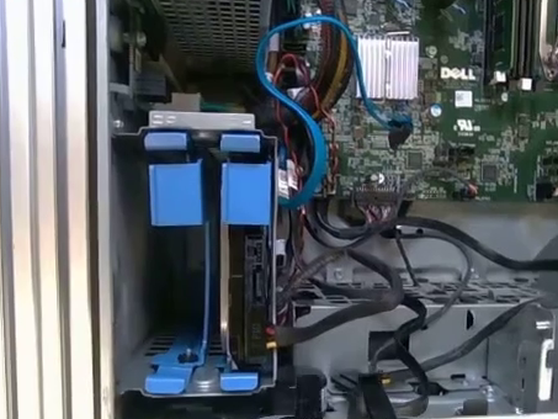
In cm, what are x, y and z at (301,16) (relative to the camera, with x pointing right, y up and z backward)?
(1.5, 12.7, -33.0)

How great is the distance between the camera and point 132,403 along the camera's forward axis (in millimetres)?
208

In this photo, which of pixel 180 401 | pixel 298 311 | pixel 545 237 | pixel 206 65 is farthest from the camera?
pixel 545 237

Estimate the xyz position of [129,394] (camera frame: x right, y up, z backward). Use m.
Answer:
(-0.065, -0.081, -0.209)

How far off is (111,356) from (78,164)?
0.199 metres

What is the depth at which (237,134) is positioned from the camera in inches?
8.33

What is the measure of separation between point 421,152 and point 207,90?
158 mm

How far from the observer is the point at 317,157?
249 millimetres

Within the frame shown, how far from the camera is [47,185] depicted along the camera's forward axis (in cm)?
35.6

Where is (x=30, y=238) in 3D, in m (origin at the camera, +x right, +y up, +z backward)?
(-0.178, -0.021, -0.354)

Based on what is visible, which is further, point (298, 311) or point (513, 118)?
point (513, 118)

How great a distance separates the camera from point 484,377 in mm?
276

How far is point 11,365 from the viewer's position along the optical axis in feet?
1.152

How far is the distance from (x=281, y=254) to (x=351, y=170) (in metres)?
0.113

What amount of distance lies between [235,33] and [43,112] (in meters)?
0.175

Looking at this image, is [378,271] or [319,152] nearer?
[319,152]

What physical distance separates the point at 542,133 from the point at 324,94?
0.611 ft

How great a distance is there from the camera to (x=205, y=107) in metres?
0.270

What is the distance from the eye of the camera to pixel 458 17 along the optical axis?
14.05 inches

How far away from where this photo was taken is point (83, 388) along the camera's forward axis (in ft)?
1.161

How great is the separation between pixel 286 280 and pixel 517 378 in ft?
0.425

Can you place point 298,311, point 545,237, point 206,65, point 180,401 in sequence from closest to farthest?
1. point 180,401
2. point 298,311
3. point 206,65
4. point 545,237
